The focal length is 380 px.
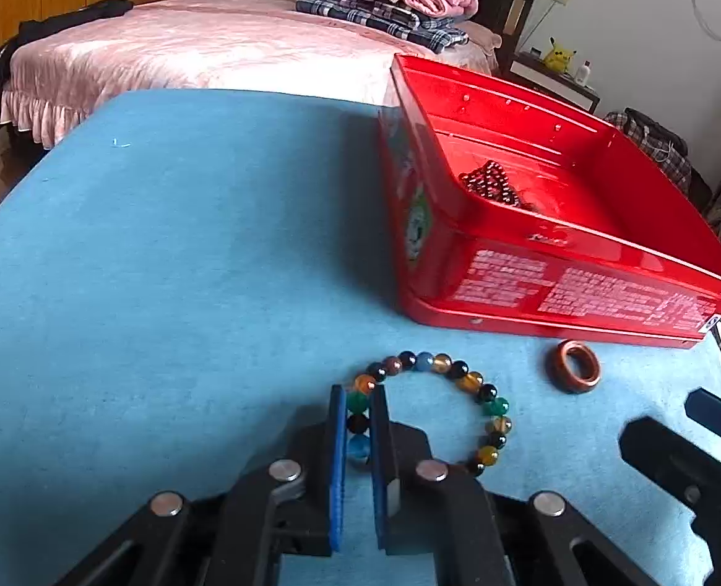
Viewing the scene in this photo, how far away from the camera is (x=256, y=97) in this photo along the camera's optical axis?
317mm

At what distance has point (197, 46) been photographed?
0.579 m

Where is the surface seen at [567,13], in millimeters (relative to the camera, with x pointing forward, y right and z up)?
(1487, 1174, 1604)

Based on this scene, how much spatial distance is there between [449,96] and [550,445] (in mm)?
283

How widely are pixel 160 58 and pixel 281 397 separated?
67.3 centimetres

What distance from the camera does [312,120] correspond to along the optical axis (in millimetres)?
296

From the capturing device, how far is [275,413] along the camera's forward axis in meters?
0.127

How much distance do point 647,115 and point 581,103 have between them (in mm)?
601

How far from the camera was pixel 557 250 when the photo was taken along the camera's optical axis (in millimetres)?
134

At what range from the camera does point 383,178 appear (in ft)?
0.809

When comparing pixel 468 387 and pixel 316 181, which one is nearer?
pixel 468 387

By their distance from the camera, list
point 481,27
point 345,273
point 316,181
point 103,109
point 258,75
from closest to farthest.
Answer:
point 345,273
point 316,181
point 103,109
point 258,75
point 481,27

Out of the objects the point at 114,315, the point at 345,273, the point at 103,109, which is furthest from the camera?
the point at 103,109

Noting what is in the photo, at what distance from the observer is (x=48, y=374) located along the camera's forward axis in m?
0.111

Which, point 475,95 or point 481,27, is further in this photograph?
point 481,27

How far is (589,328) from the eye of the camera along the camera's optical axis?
17.1cm

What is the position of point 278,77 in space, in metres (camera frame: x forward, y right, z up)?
(0.553, -0.135, 0.362)

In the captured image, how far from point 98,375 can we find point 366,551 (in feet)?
0.379

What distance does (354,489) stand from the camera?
11.4 centimetres

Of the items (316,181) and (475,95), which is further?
(475,95)

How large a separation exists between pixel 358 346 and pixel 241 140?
18.4 centimetres

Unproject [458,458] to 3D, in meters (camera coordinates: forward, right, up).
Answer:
(0.128, 0.037, -0.061)

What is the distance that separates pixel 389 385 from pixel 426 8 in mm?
1289
